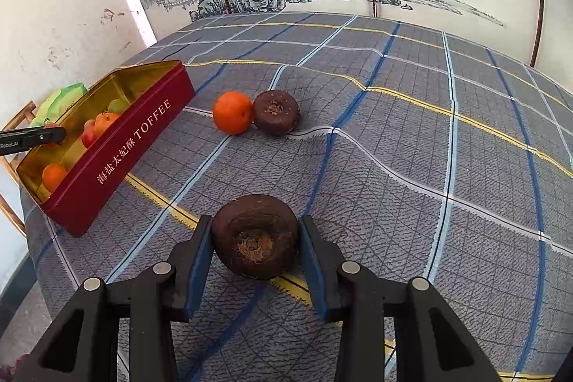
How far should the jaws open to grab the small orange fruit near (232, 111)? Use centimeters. 3.5
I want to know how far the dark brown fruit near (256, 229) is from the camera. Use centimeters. 10.3
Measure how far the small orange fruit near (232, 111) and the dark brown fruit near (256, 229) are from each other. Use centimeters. 12.5
